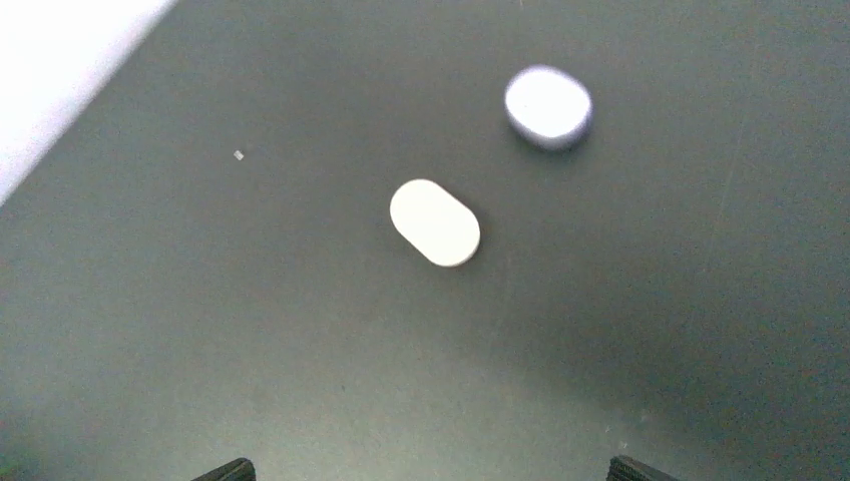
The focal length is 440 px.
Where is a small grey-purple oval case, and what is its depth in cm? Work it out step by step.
Position in the image: (547, 97)
Opposite edges: (507, 87), (587, 127)
Size in the image = √((587 - 507)² + (127 - 87)²) = 89 px
True size ≈ 6.2 cm
Distance = focal length · true size / size in the image = 440 · 6.2 / 89 = 30.7 cm
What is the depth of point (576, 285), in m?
0.258
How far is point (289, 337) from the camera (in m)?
0.297
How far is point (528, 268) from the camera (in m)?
0.271
